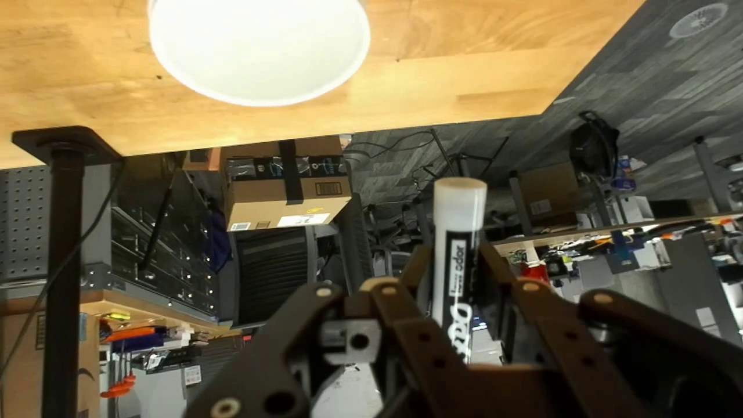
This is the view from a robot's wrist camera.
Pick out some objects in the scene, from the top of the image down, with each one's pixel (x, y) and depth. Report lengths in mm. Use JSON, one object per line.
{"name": "black backpack", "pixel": [594, 148], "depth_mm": 3191}
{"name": "cardboard box", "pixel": [300, 182], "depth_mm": 1215}
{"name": "cardboard box", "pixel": [554, 191], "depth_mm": 3762}
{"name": "cardboard box", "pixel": [21, 392], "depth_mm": 915}

